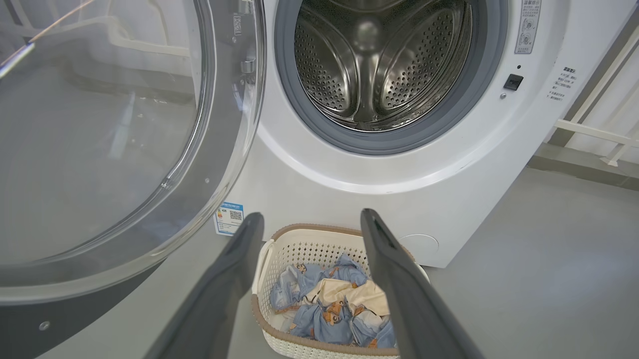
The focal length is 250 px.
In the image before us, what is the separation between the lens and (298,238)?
491 mm

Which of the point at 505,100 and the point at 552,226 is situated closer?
the point at 505,100

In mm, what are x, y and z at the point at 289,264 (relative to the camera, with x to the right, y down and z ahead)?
(-61, 189, 514)

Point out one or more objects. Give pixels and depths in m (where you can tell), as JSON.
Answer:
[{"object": "basket", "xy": [309, 247], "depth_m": 0.508}, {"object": "open door", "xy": [125, 139]}]

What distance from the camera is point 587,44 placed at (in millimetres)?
294

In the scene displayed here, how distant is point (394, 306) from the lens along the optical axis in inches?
2.76

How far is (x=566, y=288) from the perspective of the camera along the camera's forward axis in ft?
1.988

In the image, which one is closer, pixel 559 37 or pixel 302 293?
pixel 559 37

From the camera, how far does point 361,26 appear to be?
1.813ft

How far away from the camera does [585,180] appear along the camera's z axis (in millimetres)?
1144

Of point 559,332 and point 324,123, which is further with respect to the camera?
point 559,332

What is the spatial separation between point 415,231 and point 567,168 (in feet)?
4.049

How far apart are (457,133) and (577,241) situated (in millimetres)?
788

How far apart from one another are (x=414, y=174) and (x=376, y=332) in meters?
0.282

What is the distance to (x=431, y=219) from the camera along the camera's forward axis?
1.610ft

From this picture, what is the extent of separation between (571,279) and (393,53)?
30.52 inches

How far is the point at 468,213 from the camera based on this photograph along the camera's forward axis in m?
0.474

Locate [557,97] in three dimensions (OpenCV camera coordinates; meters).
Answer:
(0.341, -0.110, 0.335)
